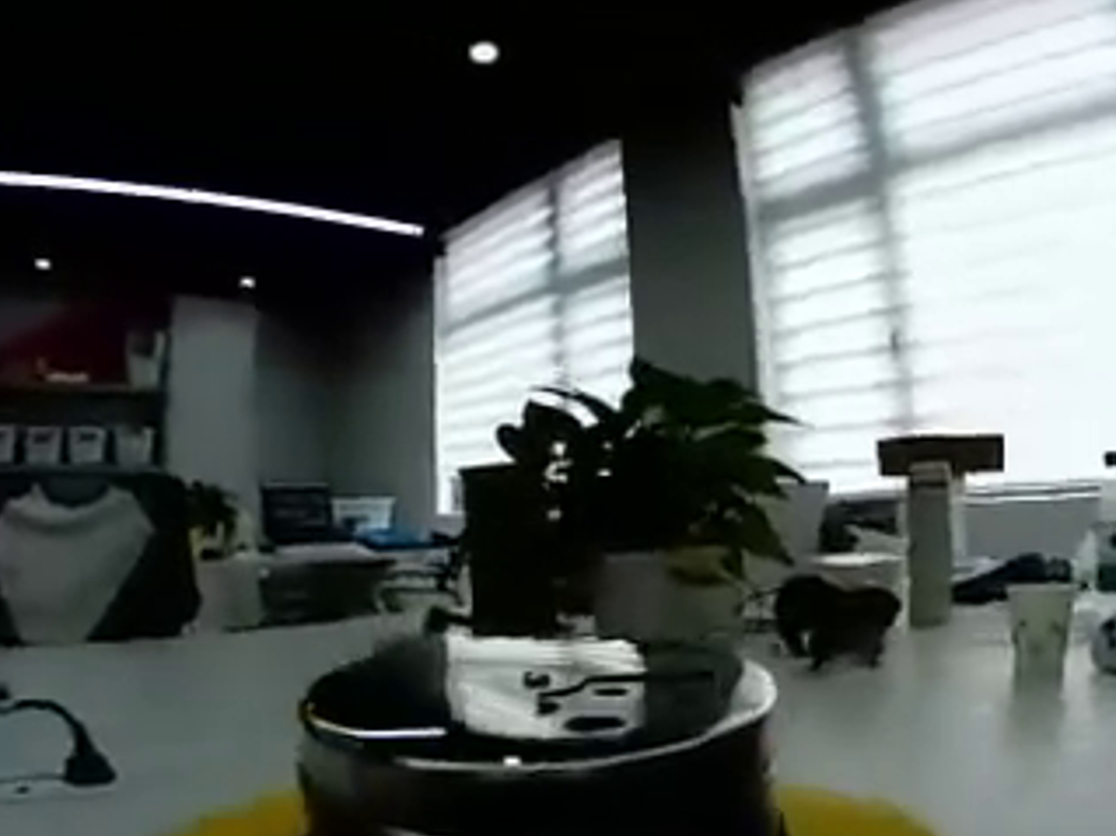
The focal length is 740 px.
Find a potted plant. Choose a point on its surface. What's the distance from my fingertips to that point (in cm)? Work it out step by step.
Where the fingertips would meet: pixel (538, 755), depth ≈ 12.4 cm
Potted plant: pixel (655, 477), depth ≈ 87.6 cm
Forward = object depth - fingertip depth = 87.6 - 12.4 = 75.2 cm
Right of the fingertips ≈ 12.6 cm
Down from the fingertips ≈ -4.3 cm
Straight-line distance = √(forward² + right² + down²) = √(75.2² + 12.6² + (-4.3)²) = 76.4 cm
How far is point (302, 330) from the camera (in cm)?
520.7
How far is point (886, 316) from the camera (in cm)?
223.8
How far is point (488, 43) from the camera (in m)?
2.353
